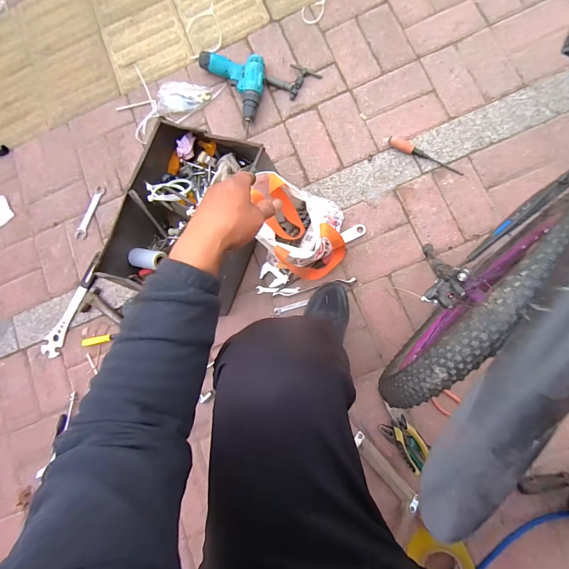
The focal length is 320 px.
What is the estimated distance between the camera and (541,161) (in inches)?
27.67

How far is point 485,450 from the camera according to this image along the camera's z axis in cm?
27.5

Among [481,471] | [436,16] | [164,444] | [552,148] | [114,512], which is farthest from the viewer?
[436,16]

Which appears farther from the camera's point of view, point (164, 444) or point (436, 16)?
point (436, 16)

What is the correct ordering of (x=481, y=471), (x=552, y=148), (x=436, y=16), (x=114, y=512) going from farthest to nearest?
(x=436, y=16) → (x=552, y=148) → (x=481, y=471) → (x=114, y=512)

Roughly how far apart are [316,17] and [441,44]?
1.143 feet

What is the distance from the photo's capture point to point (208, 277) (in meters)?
0.365

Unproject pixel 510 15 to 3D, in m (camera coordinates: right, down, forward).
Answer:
(0.577, -0.686, 0.734)

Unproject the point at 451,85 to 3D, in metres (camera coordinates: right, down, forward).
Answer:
(0.433, -0.516, 0.769)

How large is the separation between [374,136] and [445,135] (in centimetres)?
18.0

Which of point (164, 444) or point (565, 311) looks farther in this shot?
point (164, 444)

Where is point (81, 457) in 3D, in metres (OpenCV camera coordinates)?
(-0.161, 0.138, 0.284)

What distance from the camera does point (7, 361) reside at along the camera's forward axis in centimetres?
97.0

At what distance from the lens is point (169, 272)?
34.6cm

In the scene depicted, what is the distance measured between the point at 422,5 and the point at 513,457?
105.0 cm

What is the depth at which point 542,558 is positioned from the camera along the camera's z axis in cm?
64.9

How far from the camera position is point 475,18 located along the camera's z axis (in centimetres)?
75.4

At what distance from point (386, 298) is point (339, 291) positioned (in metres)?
0.124

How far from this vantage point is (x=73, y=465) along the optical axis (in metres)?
0.282

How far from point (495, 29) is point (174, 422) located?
109.9 cm

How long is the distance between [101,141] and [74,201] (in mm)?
191

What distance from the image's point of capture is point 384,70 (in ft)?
2.653

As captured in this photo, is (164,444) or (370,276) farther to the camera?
(370,276)
